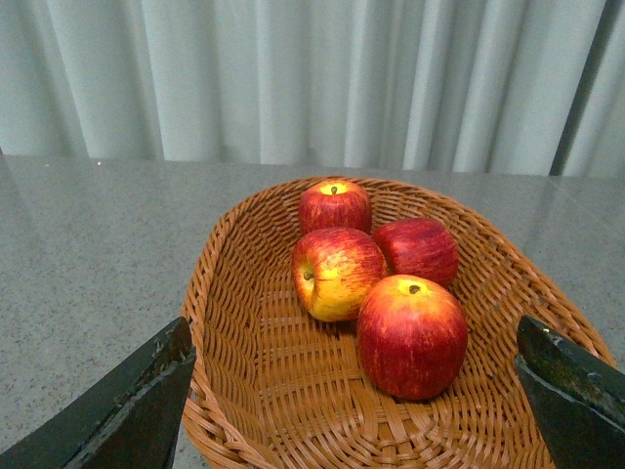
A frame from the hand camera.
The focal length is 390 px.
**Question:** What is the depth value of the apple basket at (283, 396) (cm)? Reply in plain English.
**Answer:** The camera is separated from the apple basket at (283, 396) by 24.3 cm.

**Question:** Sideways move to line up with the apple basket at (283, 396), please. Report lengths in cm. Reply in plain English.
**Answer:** The side-to-side move that centers the gripper on the apple basket at (283, 396) is 2.7 cm left.

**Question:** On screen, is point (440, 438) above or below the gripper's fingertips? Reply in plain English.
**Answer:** Point (440, 438) appears below the gripper's fingertips in the picture.

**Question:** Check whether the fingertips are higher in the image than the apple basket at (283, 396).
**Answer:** Yes.

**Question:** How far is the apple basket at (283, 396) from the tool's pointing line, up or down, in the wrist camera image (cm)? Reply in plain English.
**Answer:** In the gripper's frame, the apple basket at (283, 396) sits relative to its pointing line, up or down, at 13.7 cm down.

